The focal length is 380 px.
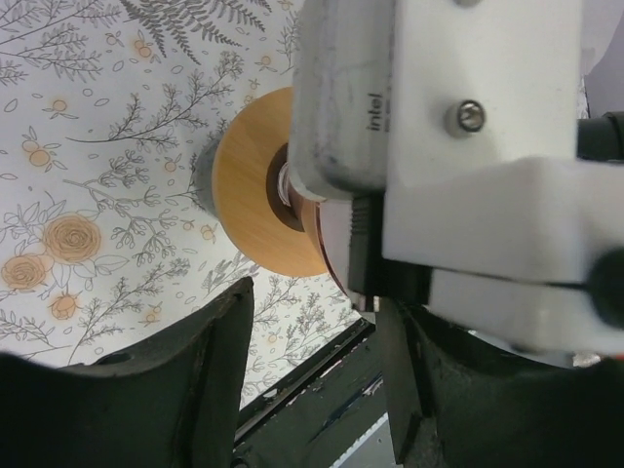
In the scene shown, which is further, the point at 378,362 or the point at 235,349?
the point at 378,362

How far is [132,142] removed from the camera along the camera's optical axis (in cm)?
31.5

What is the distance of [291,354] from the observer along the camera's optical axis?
0.422m

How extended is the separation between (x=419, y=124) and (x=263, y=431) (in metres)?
0.434

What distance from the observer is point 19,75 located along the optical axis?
10.74 inches

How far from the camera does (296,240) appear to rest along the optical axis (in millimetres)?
239

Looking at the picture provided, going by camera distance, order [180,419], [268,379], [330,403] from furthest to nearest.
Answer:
[330,403], [268,379], [180,419]

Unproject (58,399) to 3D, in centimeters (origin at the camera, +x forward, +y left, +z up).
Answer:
(4.0, 2.8, -1.7)

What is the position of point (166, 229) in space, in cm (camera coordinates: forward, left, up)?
(33.8, 13.5, 0.5)

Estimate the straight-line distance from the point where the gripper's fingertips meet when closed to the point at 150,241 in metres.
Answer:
0.234

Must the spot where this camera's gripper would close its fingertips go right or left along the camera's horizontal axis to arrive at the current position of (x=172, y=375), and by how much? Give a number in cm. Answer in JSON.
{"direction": "left", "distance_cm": 2.2}

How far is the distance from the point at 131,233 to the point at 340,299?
0.767 feet

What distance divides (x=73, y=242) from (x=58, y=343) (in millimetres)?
85

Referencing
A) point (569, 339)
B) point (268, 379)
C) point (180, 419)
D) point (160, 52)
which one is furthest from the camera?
point (268, 379)

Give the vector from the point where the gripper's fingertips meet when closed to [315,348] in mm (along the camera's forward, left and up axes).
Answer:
(288, 1, -110)

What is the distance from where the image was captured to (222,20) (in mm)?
336

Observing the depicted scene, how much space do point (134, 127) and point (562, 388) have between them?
0.344 metres

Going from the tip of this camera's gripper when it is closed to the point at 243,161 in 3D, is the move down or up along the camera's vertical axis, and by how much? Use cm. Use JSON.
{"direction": "up", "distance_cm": 6.2}

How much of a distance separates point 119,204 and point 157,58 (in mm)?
126

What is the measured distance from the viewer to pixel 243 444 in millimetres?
406

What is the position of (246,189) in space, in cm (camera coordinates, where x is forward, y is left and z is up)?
(22.1, 4.1, 2.6)

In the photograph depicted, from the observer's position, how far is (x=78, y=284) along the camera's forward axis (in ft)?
1.018

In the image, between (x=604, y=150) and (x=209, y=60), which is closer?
(x=604, y=150)

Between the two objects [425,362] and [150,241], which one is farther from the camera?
[150,241]

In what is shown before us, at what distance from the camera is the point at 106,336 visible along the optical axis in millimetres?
326

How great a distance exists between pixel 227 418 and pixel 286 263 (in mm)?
141

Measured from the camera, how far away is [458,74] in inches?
2.17
